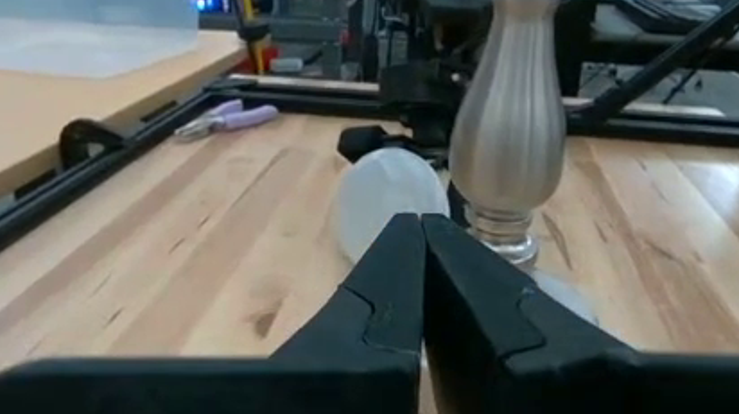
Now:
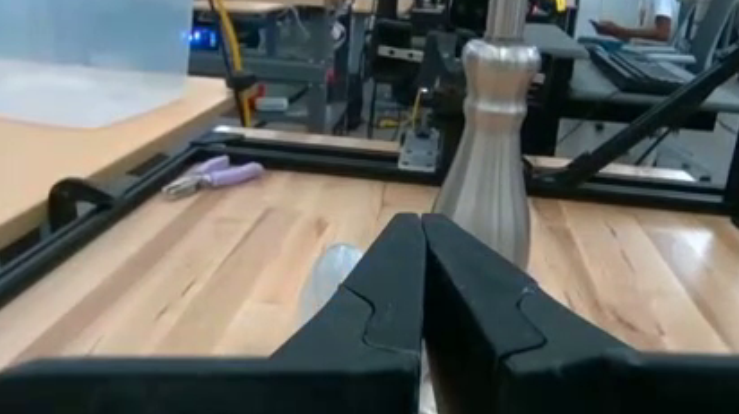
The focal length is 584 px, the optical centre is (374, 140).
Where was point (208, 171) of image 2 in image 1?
[222, 113]
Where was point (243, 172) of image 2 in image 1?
[257, 115]
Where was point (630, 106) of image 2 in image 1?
[657, 46]
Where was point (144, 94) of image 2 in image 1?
[155, 42]
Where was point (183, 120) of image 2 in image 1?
[195, 70]
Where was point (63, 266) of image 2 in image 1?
[76, 205]
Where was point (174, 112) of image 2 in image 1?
[186, 62]
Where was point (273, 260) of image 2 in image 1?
[290, 197]
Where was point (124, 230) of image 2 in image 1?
[137, 169]
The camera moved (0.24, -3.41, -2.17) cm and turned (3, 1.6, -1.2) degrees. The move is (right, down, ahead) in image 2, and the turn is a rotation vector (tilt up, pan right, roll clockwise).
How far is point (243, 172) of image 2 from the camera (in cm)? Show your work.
Same point in image 1: (257, 115)
Lens distortion: small
With the camera's turn undone = (257, 115) rotated by (-3, -1.6, 1.2) degrees = (240, 143)
Parallax in y = 143 - 172 = -29 px
Pixels from centre = 143 - 140 = 3 px
Depth = (focal length * move down - pixels from centre * move ahead) / parallax = (584 * (-3.41) - 3 * (-2.17)) / (-29) = (-1991.44 - (-6.51)) / (-29) = -1984.93 / (-29) = 68.4 cm
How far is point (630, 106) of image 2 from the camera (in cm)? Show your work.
Same point in image 1: (657, 46)
Lens distortion: small
With the camera's turn undone = (657, 46) rotated by (-3, -1.6, 1.2) degrees = (637, 84)
Parallax in y = 84 - 106 = -22 px
Pixels from centre = 84 - 140 = -56 px
Depth = (focal length * move down - pixels from centre * move ahead) / parallax = (584 * (-3.41) - (-56) * (-2.17)) / (-22) = (-1991.44 - 121.52) / (-22) = -2112.96 / (-22) = 96.0 cm
